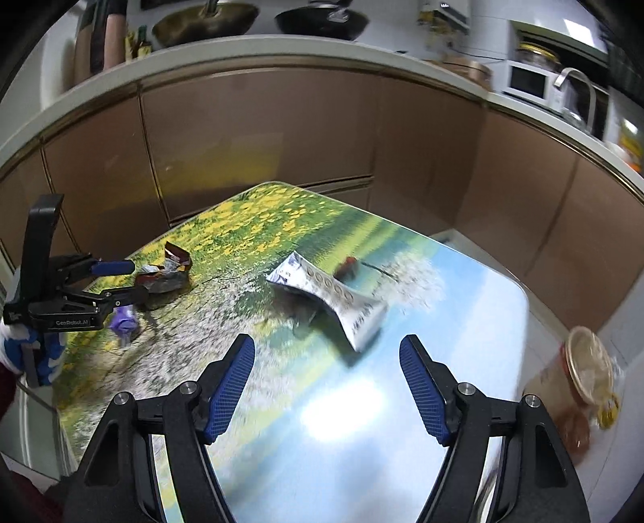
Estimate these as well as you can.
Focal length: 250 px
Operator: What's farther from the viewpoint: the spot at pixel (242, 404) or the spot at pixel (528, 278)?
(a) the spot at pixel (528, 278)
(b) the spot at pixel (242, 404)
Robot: a
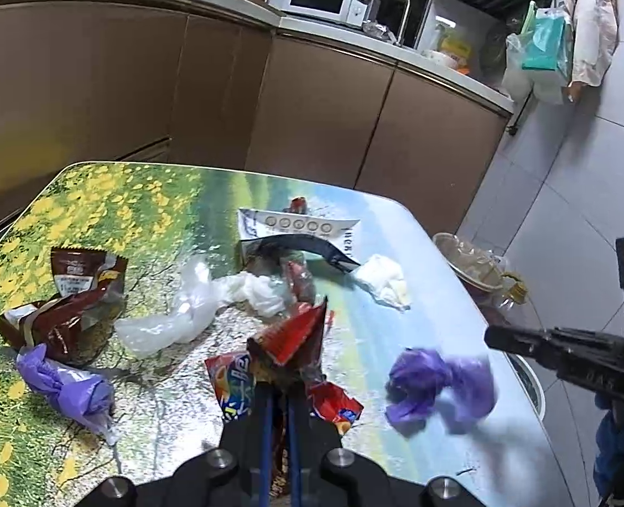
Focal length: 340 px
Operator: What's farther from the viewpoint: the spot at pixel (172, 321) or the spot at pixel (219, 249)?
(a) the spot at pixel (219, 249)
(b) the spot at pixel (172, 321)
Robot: a
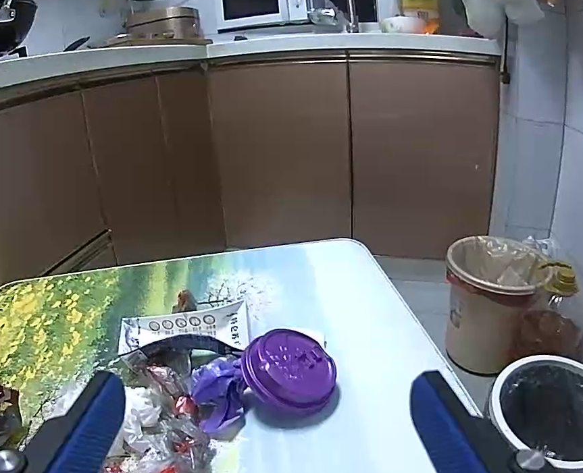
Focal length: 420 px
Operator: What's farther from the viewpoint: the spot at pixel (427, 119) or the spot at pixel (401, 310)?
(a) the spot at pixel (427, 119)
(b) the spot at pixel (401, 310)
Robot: a
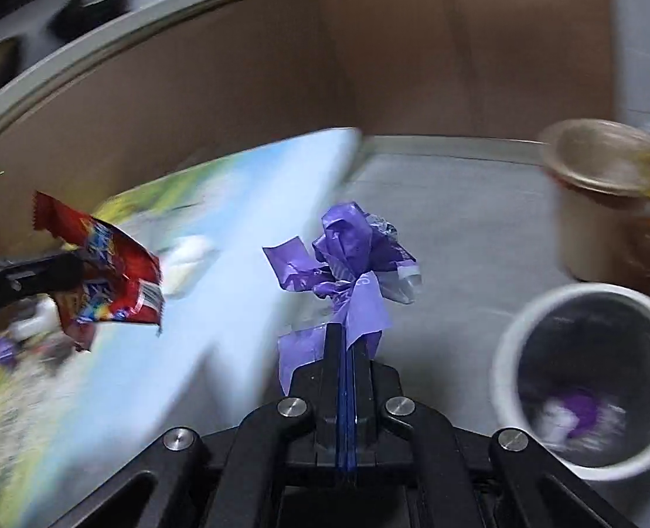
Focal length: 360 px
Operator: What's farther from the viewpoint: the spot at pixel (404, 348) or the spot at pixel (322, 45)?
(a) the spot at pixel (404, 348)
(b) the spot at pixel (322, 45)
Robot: b
